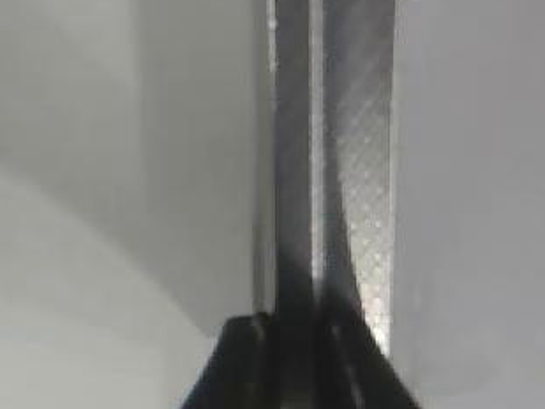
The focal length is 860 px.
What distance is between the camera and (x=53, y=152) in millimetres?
135

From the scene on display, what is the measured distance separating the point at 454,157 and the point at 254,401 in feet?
0.197

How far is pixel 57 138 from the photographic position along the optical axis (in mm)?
135

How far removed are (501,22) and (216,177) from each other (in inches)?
2.00

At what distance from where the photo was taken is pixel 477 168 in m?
0.140

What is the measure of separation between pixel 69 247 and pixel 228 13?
0.046m

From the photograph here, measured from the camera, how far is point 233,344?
0.355 feet

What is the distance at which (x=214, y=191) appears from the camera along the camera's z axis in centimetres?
14.0

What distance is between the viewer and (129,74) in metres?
0.132

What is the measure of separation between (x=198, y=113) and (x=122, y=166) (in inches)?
0.59

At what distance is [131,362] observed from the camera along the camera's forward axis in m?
0.154

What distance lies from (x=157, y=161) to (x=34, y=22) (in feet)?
0.093

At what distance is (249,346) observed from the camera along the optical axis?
0.107 meters

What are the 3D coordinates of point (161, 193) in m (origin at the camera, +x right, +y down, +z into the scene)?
(-0.018, -0.002, 0.140)

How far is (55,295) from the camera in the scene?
5.74 inches

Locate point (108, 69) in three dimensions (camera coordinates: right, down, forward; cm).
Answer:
(-2.5, -2.1, 13.1)

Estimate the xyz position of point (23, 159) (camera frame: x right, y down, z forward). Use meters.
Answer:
(-0.039, -0.007, 0.135)

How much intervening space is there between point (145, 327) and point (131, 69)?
0.046m
